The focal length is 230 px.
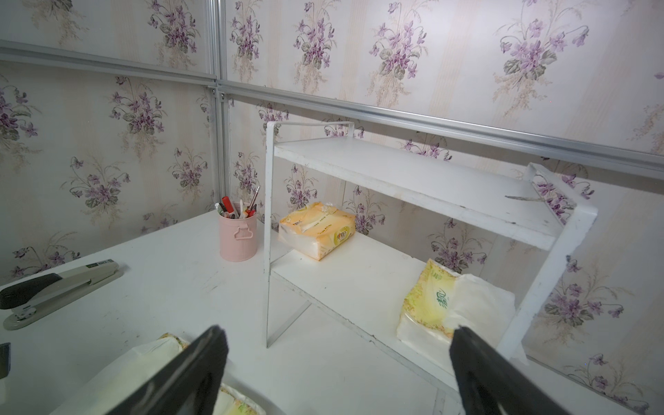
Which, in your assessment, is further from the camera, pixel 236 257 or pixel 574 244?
pixel 236 257

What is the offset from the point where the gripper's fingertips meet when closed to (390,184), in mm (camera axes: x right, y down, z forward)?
(51, -69, 122)

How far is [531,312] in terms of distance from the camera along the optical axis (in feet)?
0.589

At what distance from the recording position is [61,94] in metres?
0.477

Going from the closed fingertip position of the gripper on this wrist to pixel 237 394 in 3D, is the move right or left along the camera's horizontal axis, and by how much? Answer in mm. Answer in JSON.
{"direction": "left", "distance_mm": 129}

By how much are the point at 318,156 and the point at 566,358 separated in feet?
2.123

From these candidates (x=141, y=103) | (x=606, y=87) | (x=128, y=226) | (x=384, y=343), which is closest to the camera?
(x=384, y=343)

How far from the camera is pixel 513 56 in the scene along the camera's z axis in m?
0.407

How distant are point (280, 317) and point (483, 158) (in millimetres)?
508

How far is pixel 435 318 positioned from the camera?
26.4cm

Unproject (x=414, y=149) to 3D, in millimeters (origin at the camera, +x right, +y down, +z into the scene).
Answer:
(181, -119, 527)

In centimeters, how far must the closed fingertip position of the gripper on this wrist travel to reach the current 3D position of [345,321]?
21.3

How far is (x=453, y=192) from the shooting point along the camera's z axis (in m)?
0.222

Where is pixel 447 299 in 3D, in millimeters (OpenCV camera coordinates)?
(141, 108, 291)

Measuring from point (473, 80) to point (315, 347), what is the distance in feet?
1.820

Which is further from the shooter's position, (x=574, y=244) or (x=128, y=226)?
(x=128, y=226)

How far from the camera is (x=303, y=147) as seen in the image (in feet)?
0.972

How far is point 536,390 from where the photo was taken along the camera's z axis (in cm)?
6.3

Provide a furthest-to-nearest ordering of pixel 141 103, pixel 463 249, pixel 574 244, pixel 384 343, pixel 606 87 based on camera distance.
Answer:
pixel 141 103 → pixel 463 249 → pixel 606 87 → pixel 384 343 → pixel 574 244

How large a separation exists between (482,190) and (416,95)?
0.328 metres

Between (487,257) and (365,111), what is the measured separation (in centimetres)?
40.2

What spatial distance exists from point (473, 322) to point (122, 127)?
806mm

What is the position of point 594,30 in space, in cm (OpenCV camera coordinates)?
(40.1, -25.2, 35.8)

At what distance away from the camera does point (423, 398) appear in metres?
0.382

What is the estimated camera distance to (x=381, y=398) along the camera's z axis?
14.59 inches

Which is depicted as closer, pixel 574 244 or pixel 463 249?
pixel 574 244

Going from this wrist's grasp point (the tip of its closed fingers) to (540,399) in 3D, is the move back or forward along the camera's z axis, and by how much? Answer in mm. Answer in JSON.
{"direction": "back", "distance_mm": 35}
